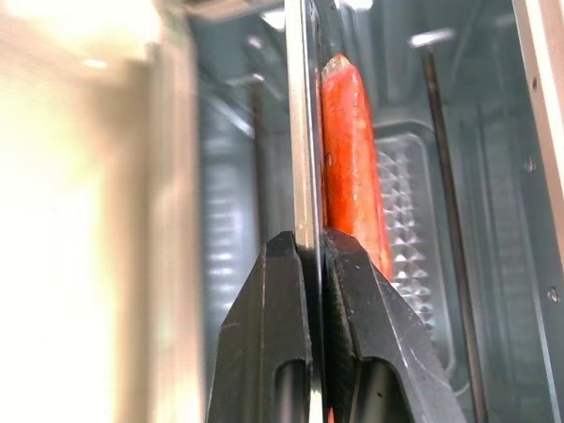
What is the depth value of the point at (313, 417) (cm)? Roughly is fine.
That's 7 centimeters.
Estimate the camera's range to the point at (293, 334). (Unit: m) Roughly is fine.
Roughly 0.06 meters.
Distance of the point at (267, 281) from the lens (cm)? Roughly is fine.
7 centimeters, roughly.
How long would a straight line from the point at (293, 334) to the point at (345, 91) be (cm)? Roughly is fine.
Just about 8 centimeters.
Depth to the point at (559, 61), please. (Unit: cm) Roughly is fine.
About 12 centimeters from the camera.
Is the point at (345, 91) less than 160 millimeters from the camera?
Yes.
